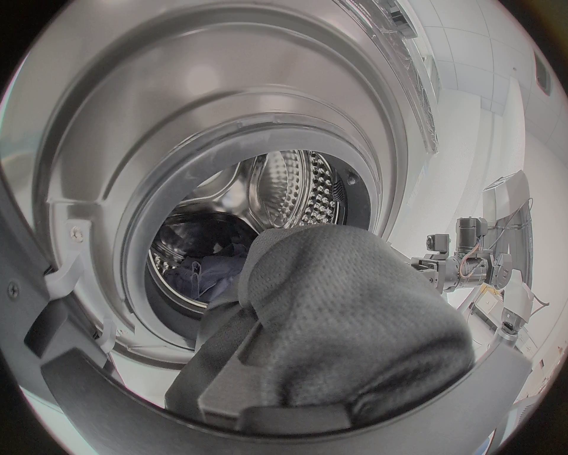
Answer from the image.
Checking the spot at <166, 299> against the spot at <288, 113>, the farther from the camera turns out to be the spot at <166, 299>.
The straight-line distance between the spot at <207, 169> and the spot at <288, 113> is 5.6 cm.
The spot at <212, 133> lies at roughly 6.3 cm from the camera.
